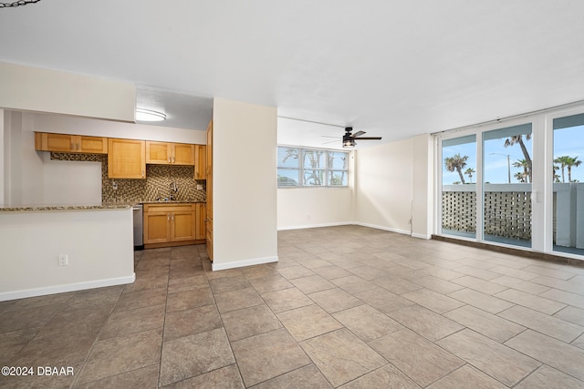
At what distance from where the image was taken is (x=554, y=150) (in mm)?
4102

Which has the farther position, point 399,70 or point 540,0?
point 399,70

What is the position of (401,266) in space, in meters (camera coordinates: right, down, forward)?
(1.78, 1.17, 3.82)

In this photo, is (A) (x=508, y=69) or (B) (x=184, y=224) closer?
(A) (x=508, y=69)

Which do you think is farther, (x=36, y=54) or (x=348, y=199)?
(x=348, y=199)

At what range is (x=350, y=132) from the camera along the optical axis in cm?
540

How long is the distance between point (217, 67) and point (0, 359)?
3122 mm

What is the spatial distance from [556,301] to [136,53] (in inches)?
208

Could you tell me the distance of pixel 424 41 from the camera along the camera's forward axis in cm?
221

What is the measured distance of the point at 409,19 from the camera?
1.93 metres

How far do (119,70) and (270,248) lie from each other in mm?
3175

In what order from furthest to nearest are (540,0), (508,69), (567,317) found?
(508,69) > (567,317) > (540,0)

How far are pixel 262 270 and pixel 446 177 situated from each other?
5092 millimetres

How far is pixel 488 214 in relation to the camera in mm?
5066

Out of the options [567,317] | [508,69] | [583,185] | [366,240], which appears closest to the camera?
[567,317]

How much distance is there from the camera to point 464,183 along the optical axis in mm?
5449

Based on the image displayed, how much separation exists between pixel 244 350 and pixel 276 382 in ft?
1.36

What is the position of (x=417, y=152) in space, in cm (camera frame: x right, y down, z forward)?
(328, -110, 613)

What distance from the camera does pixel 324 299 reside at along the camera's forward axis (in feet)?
8.79

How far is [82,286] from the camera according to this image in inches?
114

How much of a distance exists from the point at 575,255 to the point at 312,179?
228 inches

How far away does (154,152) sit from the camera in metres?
4.99

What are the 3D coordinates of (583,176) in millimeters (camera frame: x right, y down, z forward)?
(4783, -299, 3850)
